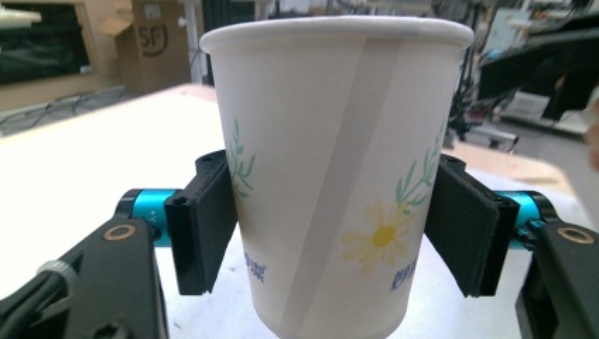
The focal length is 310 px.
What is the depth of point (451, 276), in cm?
18.9
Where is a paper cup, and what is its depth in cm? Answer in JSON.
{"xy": [335, 85], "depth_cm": 5.4}
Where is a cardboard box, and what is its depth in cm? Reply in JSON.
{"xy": [146, 31], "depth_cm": 199.9}
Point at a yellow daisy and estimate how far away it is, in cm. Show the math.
Position in the image: (379, 246)
Endpoints: (361, 262), (407, 203)
Size in pixels = √((407 − 361)² + (262 − 203)²) = 75 px
Physical size ≈ 1.6 cm
Depth = focal length × physical size / size in pixels = 310 × 1.6 / 75 = 6.6 cm
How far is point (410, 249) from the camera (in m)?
0.072
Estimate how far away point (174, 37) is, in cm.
215.6
